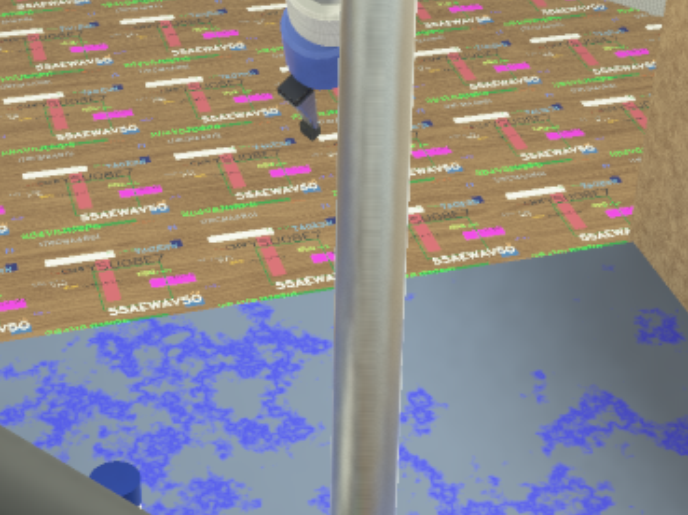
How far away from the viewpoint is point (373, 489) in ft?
3.344

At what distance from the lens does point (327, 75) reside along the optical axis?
108.8cm

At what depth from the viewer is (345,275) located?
960mm

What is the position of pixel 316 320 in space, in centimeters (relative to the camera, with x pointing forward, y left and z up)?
(155.2, 2.7, -6.1)

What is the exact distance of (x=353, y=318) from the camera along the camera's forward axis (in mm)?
969

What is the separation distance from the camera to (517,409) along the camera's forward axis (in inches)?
57.17

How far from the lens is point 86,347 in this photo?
150.7cm

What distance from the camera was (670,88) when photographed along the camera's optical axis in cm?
154.4

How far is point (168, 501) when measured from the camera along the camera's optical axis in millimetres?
1346

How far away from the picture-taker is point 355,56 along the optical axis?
35.43 inches
